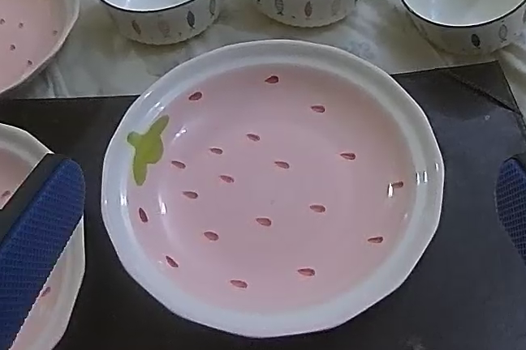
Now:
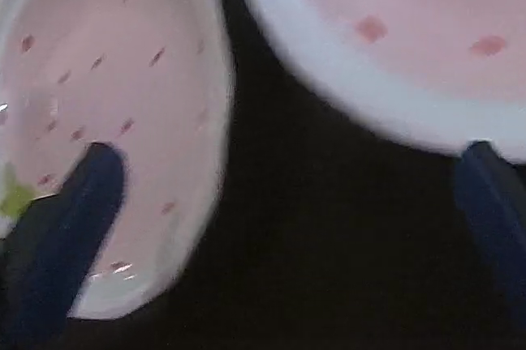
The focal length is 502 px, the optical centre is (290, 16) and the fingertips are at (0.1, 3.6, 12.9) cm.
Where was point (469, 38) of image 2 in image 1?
[227, 277]
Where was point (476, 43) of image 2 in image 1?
[231, 280]
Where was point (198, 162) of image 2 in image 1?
[47, 314]
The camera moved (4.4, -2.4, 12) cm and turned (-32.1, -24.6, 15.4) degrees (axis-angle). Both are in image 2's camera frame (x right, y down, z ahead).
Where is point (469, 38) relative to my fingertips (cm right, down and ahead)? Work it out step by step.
Same point in image 1: (227, 277)
Lens distortion: too large to triangulate
Depth by eye: about 15.1 cm
Right of the camera: about 5.7 cm
Down from the camera: about 0.7 cm
Offset = (right, down, depth) - fingertips = (5.7, 0.7, 15.1) - (0.1, 3.6, 12.9) = (5.6, -2.9, 2.2) cm
Between the fingers? no
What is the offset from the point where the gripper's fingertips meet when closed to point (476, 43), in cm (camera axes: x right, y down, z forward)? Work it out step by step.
Same point in image 1: (231, 280)
Lens distortion: too large to triangulate
Depth by eye: about 14.9 cm
Right of the camera: about 5.8 cm
Down from the camera: about 0.8 cm
Offset = (right, down, depth) - fingertips = (5.8, 0.8, 14.9) - (0.1, 3.6, 12.9) = (5.7, -2.8, 2.0) cm
Between the fingers? no
